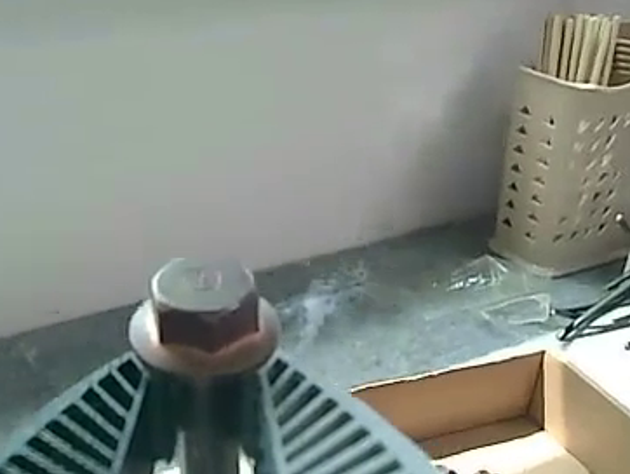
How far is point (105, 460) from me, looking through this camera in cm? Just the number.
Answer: 9.9
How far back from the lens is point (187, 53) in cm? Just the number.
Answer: 52.4
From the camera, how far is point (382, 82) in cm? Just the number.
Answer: 62.8
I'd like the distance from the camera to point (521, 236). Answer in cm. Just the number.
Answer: 67.3
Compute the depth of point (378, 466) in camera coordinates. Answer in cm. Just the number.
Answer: 9.6
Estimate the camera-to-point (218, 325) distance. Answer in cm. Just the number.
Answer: 11.1
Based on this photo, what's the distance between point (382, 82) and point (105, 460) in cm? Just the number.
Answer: 55.6
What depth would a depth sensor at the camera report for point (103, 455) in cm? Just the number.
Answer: 9.9
